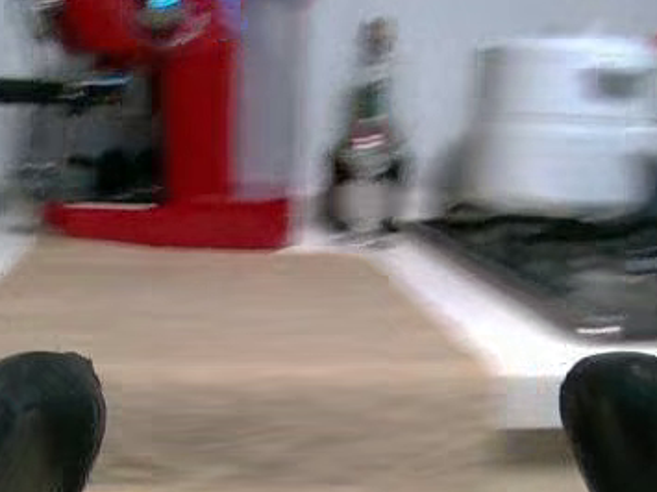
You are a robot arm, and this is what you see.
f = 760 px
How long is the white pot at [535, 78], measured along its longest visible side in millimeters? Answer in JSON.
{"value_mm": 172}
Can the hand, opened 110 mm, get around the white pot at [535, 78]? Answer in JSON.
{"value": true}
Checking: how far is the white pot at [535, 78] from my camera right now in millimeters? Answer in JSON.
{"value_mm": 754}
